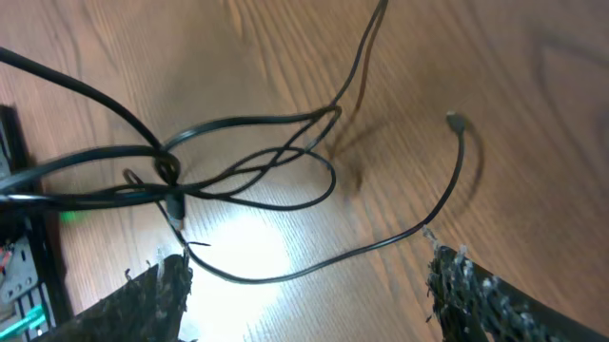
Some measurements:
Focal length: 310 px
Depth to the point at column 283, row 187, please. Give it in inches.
Roughly 13.6 inches.
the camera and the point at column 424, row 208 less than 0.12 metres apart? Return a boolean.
false
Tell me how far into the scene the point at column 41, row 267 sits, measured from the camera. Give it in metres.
The depth is 0.408 metres.
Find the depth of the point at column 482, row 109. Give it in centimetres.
Its depth is about 29.8 centimetres.
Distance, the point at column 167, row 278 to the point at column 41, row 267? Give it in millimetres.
Straight line: 462 millimetres.
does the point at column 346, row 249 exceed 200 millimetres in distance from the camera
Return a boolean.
true
